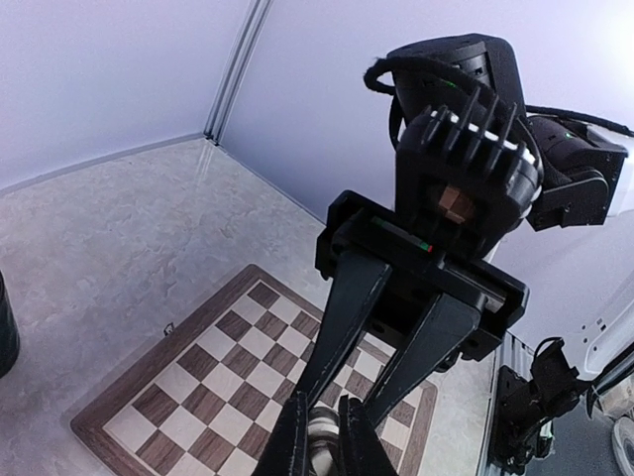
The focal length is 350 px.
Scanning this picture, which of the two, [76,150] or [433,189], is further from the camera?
[76,150]

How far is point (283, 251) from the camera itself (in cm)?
52.0

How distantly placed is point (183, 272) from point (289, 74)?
1.443ft

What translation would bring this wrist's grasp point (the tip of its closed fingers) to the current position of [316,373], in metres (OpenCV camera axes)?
(-0.002, -0.001, 0.028)

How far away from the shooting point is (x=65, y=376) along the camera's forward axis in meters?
0.244

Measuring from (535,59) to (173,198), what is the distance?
612 millimetres

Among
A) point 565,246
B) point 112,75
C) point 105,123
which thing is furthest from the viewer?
point 565,246

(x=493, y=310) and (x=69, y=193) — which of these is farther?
(x=69, y=193)

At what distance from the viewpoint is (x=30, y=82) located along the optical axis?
309 mm

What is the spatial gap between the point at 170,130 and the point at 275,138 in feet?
0.706

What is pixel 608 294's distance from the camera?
0.498 meters

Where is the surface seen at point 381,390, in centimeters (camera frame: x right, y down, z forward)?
(2.3, 5.5, 11.8)

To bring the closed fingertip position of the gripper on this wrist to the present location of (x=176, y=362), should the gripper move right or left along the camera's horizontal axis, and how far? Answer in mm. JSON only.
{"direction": "left", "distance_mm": 131}

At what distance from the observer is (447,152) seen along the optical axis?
7.9 centimetres

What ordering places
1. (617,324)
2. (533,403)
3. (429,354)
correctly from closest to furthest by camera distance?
(429,354) → (617,324) → (533,403)

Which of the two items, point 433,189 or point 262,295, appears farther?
point 262,295

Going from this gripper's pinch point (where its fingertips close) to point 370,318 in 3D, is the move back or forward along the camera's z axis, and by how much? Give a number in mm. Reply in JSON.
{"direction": "forward", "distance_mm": 57}

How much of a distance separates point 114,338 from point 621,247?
76.9 cm

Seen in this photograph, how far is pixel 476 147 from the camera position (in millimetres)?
77

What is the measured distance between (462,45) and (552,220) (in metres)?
0.129

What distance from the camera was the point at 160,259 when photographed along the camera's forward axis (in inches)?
15.84

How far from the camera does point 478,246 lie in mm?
108

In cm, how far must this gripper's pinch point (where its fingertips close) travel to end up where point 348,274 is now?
5.8

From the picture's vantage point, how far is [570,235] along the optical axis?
0.507 metres

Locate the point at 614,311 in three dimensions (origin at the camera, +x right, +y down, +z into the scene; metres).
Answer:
(0.367, 0.091, 0.318)

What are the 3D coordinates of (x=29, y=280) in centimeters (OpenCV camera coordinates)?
(-31.4, 4.5, 28.9)

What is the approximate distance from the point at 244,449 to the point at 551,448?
0.492 m
